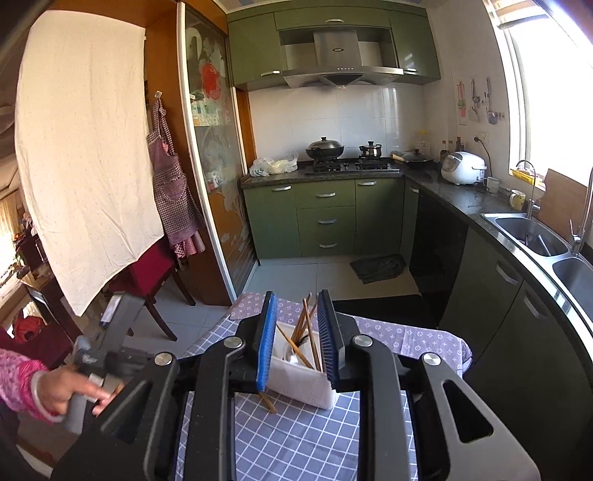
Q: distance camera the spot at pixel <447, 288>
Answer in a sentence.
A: In camera coordinates, the spot at pixel <447, 288> has a depth of 1015 millimetres.
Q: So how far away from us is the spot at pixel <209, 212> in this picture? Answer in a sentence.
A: The spot at pixel <209, 212> is at a depth of 1237 millimetres.
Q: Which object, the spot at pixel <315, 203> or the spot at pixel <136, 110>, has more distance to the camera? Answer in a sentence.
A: For the spot at pixel <315, 203> versus the spot at pixel <136, 110>, the deeper object is the spot at pixel <315, 203>.
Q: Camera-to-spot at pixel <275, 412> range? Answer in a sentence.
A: The distance between the lens and the spot at pixel <275, 412> is 328 millimetres.
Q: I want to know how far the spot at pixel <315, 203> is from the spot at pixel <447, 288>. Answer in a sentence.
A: Measured in 3D, the distance from the spot at pixel <315, 203> to the spot at pixel <447, 288> is 1122 millimetres.
